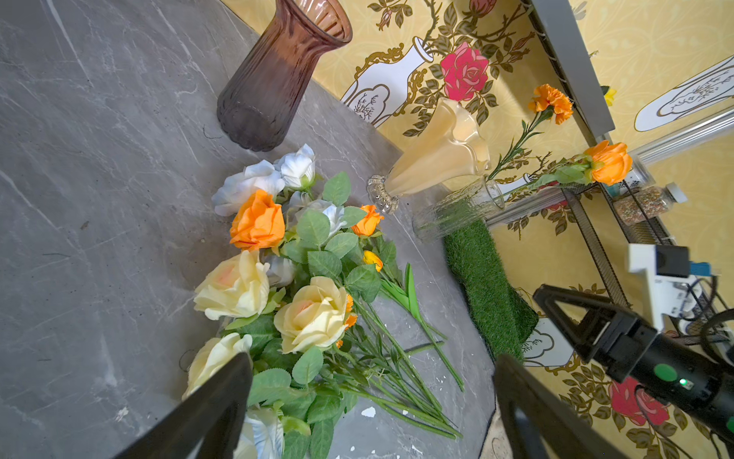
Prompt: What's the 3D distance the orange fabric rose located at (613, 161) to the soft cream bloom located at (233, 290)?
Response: 62.4 cm.

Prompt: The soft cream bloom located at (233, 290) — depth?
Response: 24.1 cm.

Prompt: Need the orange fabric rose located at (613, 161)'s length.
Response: 7.5 cm.

